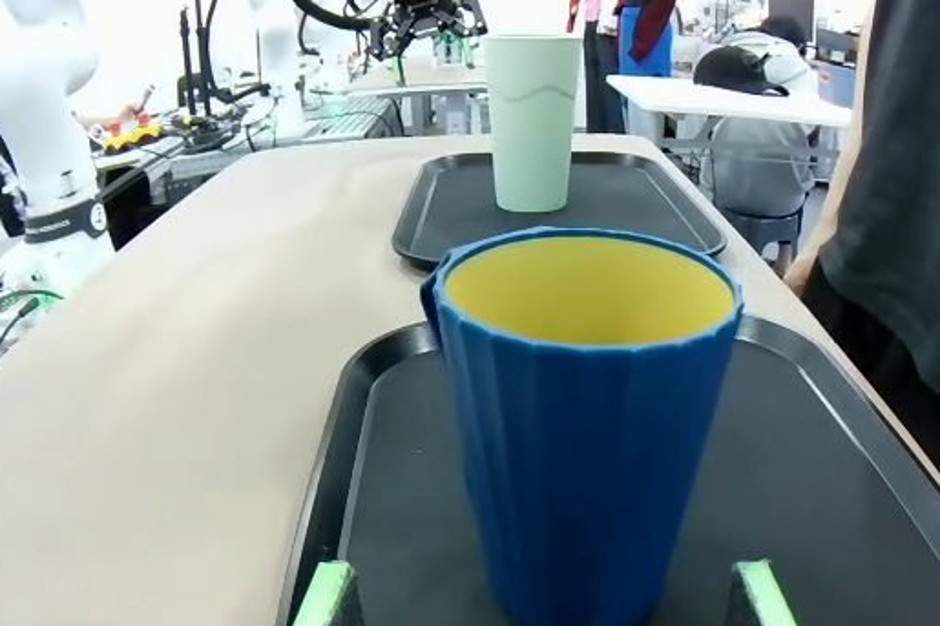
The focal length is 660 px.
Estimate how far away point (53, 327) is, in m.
0.416
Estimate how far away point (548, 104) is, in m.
0.530
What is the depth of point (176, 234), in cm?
57.9
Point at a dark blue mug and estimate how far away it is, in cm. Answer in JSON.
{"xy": [584, 427], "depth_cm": 15.2}
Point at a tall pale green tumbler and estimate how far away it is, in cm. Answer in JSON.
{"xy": [532, 117], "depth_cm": 53.4}
